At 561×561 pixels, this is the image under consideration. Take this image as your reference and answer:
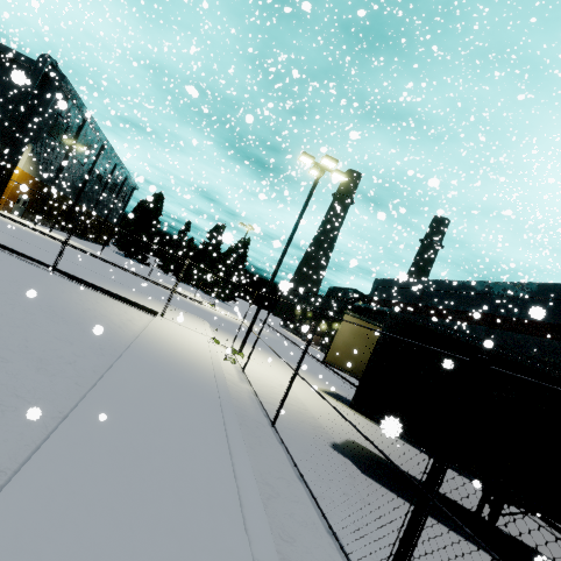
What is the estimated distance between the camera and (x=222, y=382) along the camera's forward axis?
10246mm

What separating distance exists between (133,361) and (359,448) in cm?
719

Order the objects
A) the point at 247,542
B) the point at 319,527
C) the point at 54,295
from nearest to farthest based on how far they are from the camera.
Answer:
1. the point at 247,542
2. the point at 319,527
3. the point at 54,295

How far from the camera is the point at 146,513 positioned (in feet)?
12.2

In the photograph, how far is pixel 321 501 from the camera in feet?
21.1

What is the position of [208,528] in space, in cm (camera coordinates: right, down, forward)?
(-79, 269, 400)

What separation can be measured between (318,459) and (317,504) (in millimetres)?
2339

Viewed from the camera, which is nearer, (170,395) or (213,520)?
(213,520)

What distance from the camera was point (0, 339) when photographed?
6496 millimetres

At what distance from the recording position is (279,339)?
40978 mm

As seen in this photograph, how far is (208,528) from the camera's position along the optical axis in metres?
4.00

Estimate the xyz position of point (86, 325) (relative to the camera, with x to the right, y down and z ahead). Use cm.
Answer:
(-554, 129, 1014)

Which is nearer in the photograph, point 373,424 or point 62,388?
point 62,388

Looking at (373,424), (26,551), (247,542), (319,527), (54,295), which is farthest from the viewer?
(373,424)

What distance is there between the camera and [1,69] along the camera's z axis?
36.0 metres

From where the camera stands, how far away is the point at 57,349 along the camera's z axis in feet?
24.1

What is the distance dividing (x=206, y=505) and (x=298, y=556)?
1.29 meters

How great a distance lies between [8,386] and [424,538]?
25.2 feet

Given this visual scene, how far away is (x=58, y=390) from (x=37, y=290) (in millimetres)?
7392

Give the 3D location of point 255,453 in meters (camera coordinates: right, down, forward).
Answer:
(-0.50, 3.26, 7.04)

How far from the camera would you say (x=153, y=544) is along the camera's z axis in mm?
3413

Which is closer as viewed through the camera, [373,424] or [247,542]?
[247,542]

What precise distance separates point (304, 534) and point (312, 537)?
0.13m
